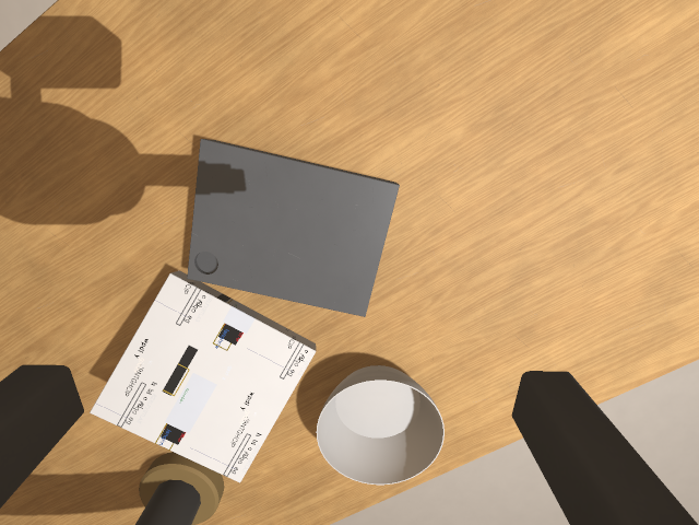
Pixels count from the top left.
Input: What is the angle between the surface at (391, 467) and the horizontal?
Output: Approximately 75 deg.
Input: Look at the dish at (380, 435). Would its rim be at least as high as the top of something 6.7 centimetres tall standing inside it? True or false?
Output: False.
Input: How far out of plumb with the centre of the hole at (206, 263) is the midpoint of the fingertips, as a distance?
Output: Approximately 12.5 centimetres.
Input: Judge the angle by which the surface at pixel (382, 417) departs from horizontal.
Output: Approximately 0 deg.
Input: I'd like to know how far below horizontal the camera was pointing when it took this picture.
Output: Approximately 73 deg.
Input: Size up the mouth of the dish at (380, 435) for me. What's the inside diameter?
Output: Approximately 11.7 centimetres.
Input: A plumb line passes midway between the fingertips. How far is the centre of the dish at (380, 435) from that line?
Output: Approximately 20.4 centimetres.
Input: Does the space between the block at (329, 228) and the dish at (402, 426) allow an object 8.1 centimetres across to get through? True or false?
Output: False.
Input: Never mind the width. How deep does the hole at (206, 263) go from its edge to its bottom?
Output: Approximately 0.5 centimetres.
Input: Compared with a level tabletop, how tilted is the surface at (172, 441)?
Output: Approximately 15 deg.
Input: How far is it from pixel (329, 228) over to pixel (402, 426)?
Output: Approximately 23.3 centimetres.
